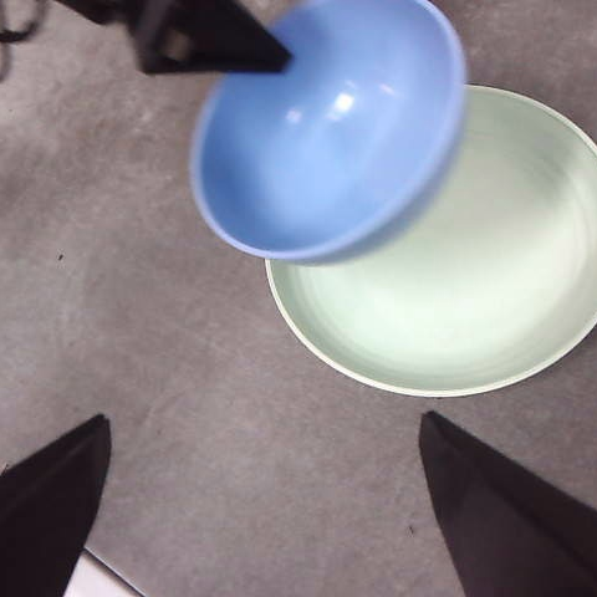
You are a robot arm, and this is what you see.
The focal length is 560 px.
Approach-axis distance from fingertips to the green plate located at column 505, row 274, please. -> It's 20.3 cm.
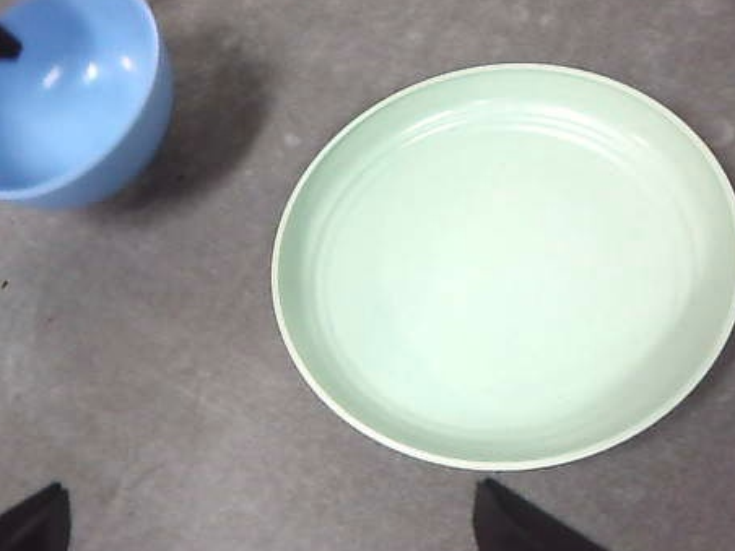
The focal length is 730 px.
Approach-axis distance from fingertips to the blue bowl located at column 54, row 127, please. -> It's 35.2 cm.
